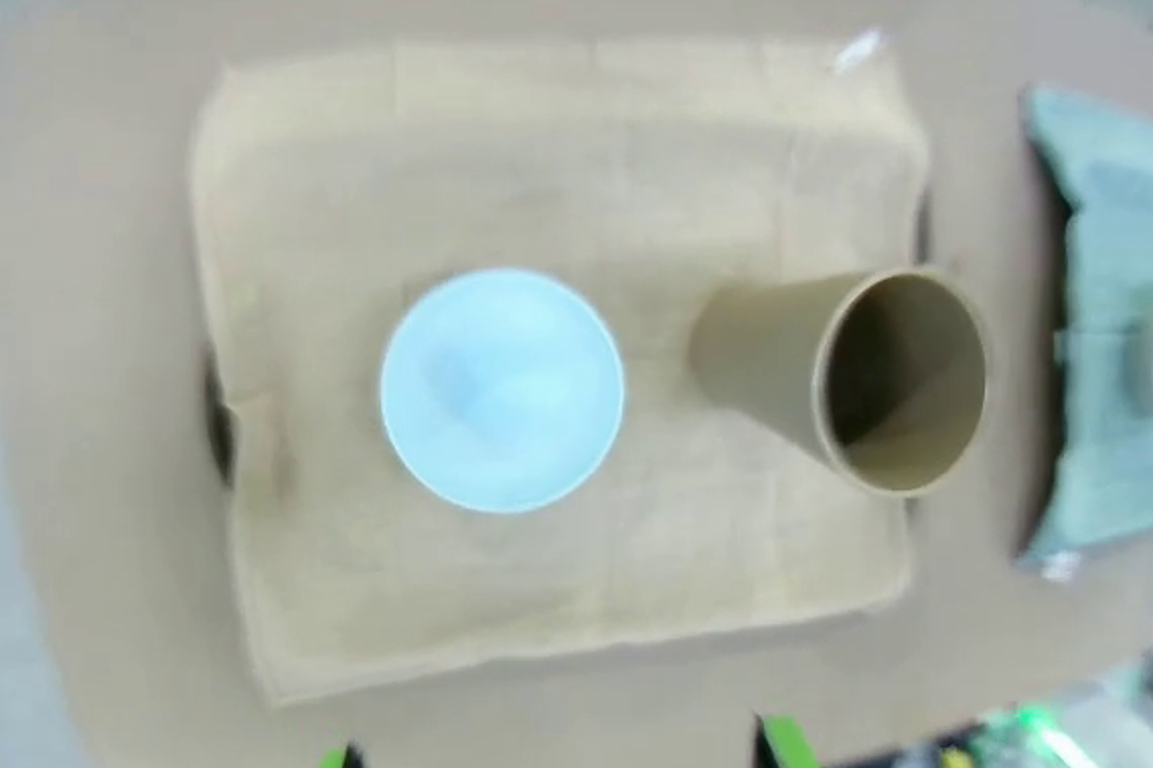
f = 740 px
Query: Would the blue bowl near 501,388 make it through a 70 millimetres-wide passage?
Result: no
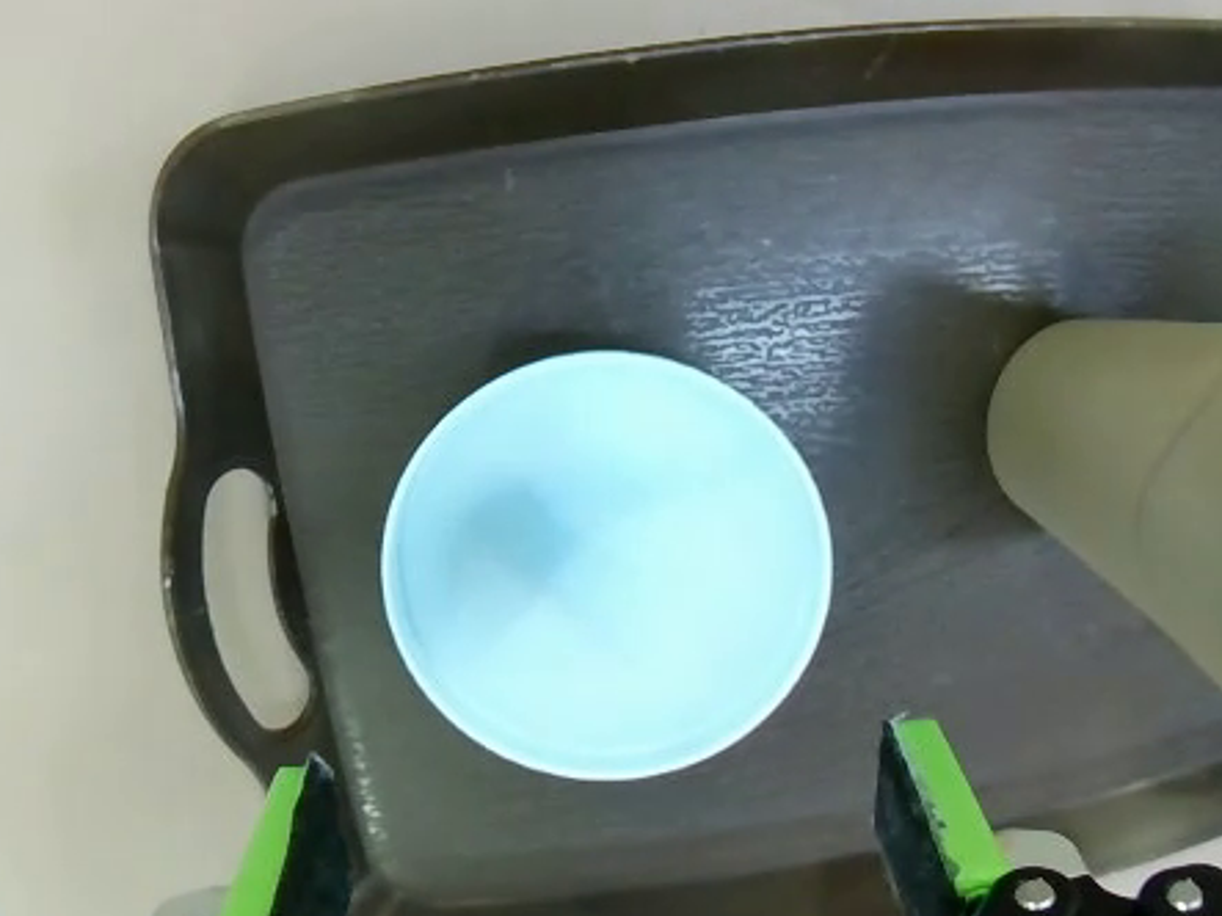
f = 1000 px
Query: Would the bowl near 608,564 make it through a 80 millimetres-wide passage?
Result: no
